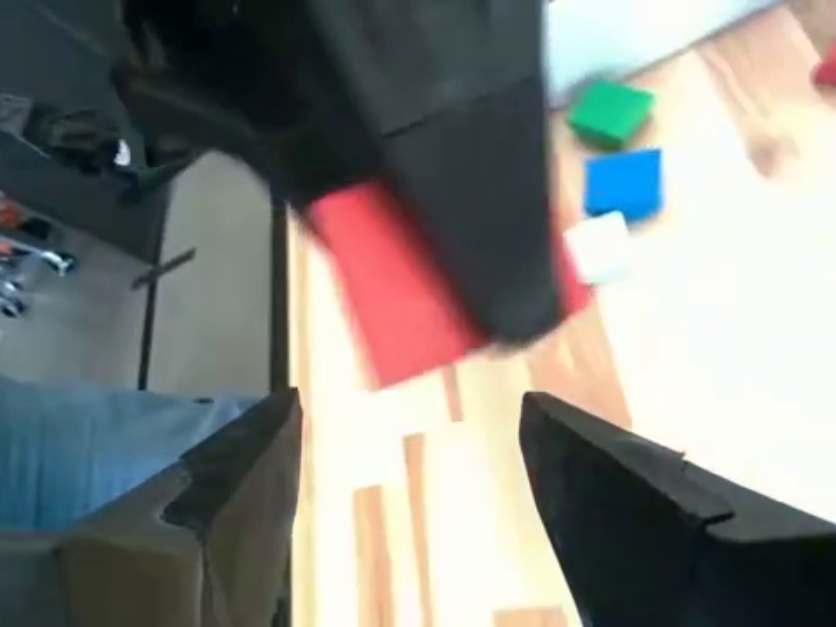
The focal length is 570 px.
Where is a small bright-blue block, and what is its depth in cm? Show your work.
Pixel: (622, 175)
Endpoints: (586, 186), (660, 186)
Size in pixels = 660 − 586 = 74 px
Physical size ≈ 3.7 cm
Distance from the camera = focal length × physical size / size in pixels = 570 × 3.7 / 74 = 28.5 cm
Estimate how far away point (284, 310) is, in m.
0.464
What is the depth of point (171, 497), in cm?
6.6
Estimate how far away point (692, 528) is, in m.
0.059
